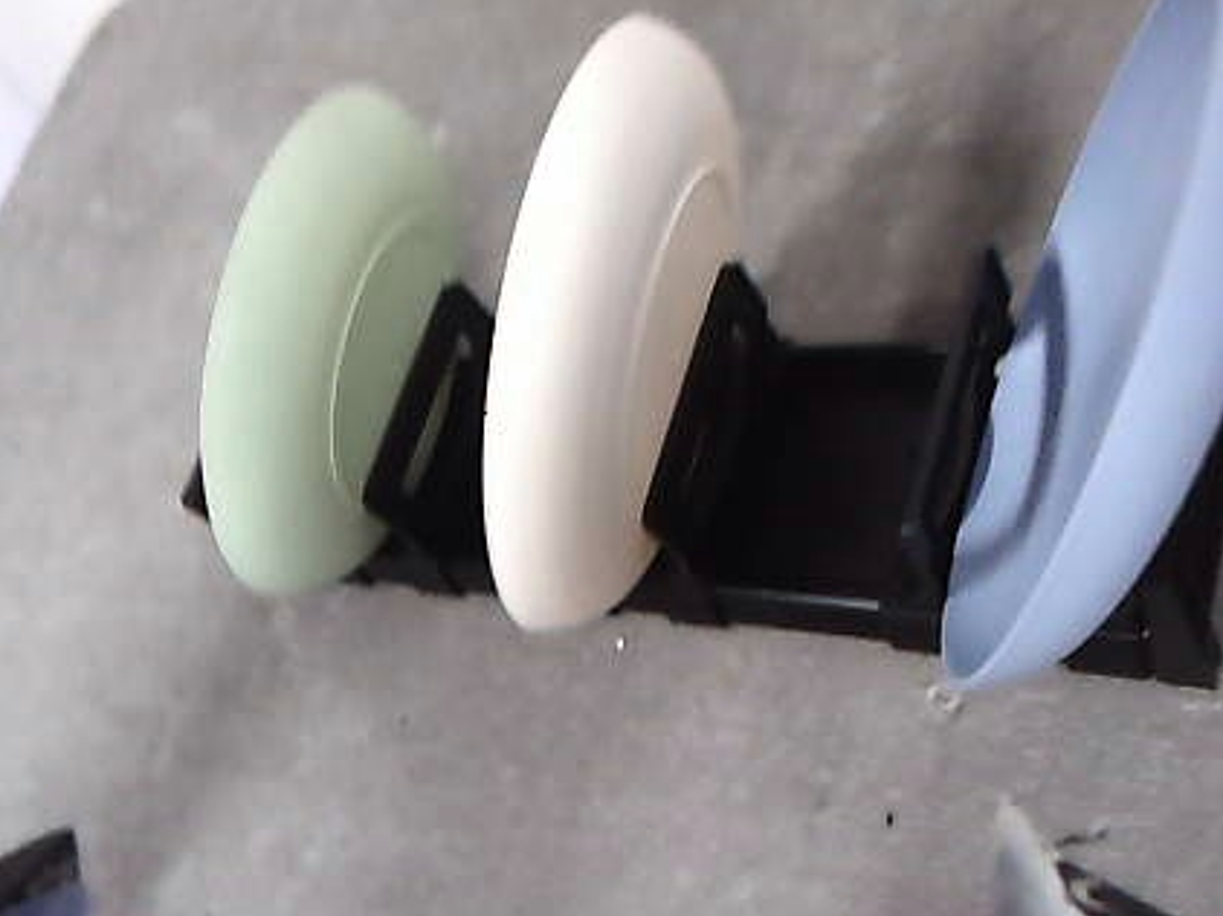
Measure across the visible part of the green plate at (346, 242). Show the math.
Actual span ≈ 18.5 cm
Opposite edges: (252, 586), (389, 98)
Span in pixels = √((389 - 252)² + (586 - 98)²) = 507 px
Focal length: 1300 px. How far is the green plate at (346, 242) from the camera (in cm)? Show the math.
Distance from the camera = focal length · actual span / span in pixels = 1300 · 18.5 / 507 = 47.4 cm
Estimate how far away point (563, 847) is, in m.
0.487
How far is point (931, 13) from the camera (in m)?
0.564
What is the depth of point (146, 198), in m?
0.859
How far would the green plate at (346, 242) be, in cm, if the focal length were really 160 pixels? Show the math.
Distance from the camera = focal length · actual span / span in pixels = 160 · 18.5 / 507 = 5.8 cm
